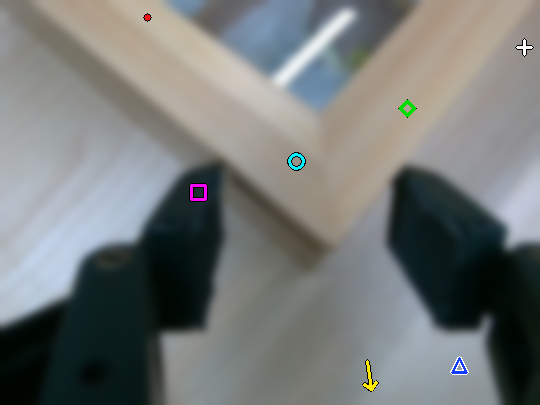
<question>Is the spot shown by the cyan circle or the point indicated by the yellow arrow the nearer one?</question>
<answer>The spot shown by the cyan circle</answer>
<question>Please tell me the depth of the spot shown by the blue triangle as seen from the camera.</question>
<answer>Approx. 15.5 centimeters</answer>
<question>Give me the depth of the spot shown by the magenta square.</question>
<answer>Approx. 9.1 centimeters</answer>
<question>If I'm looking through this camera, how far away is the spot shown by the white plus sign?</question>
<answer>Approx. 19.1 centimeters</answer>
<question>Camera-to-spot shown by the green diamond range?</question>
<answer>Approx. 10.3 centimeters</answer>
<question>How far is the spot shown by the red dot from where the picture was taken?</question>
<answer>Approx. 11.1 centimeters</answer>
